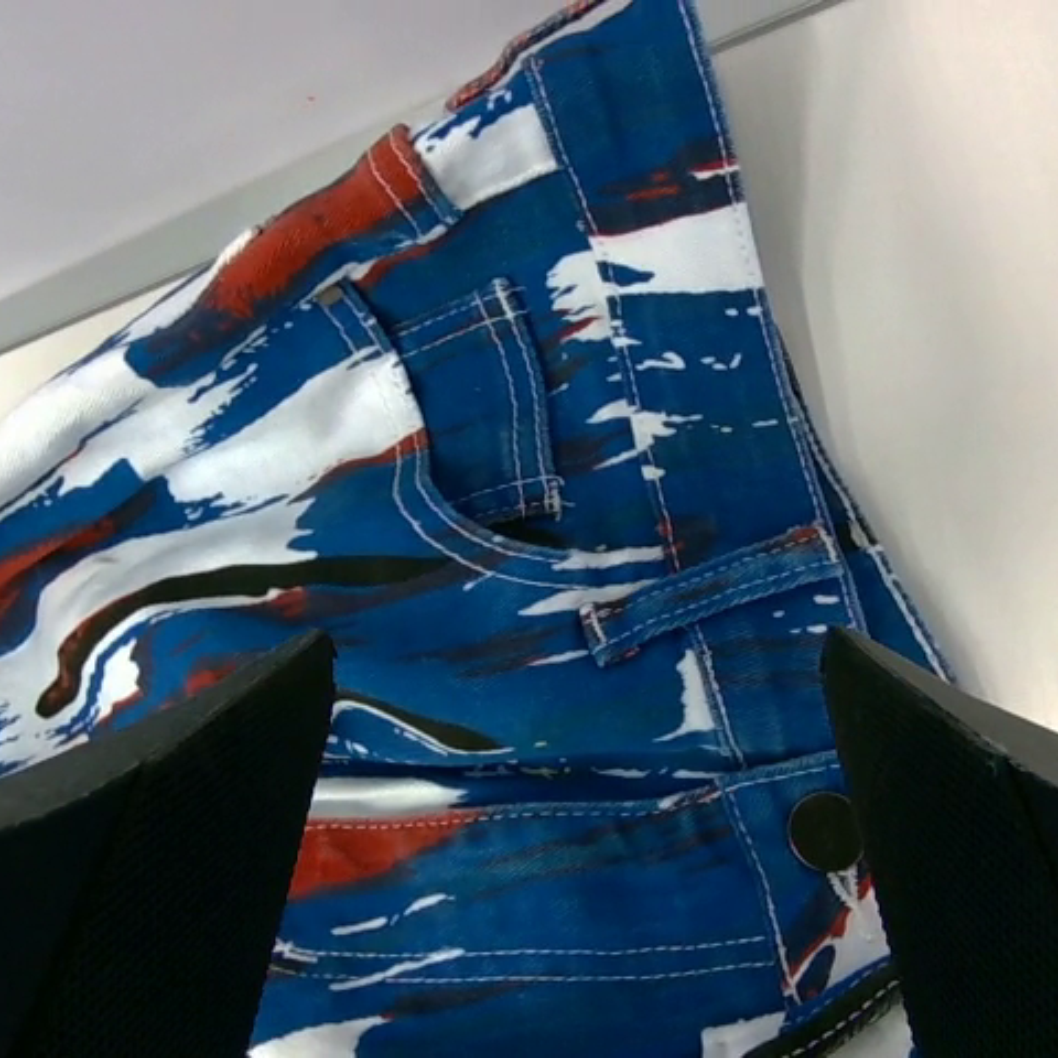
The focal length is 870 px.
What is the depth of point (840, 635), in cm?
14.4
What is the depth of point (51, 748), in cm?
25.8
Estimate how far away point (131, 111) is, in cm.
26.8
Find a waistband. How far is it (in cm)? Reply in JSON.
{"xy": [754, 869], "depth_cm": 18.7}
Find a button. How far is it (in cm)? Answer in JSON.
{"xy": [827, 832], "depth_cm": 18.4}
